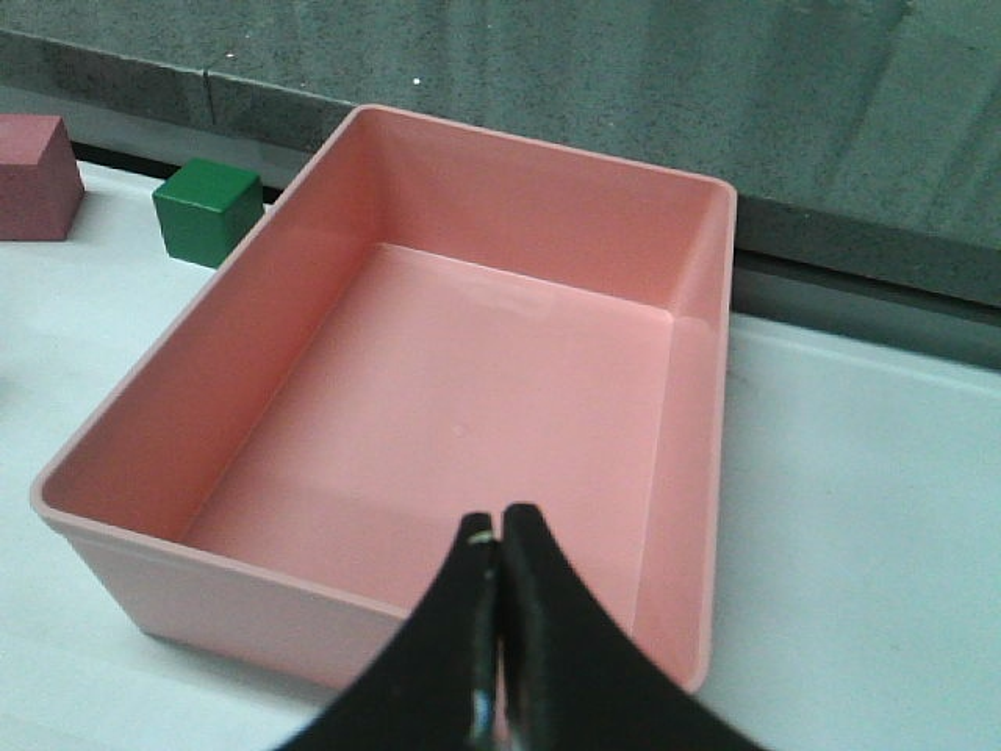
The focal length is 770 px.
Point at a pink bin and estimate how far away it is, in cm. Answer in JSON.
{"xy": [471, 319], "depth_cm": 50.5}
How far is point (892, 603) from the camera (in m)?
0.395
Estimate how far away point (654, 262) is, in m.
0.510
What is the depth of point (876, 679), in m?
0.365
